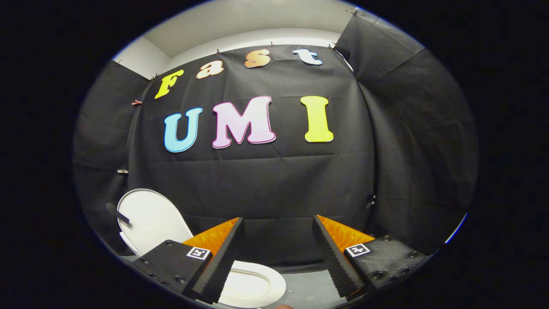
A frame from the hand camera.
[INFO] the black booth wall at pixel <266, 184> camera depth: 22.7 in.
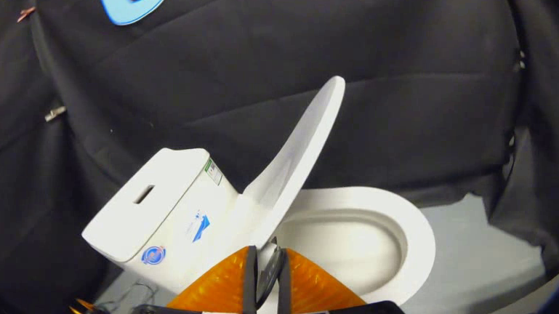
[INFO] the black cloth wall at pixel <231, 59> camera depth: 23.2 in.
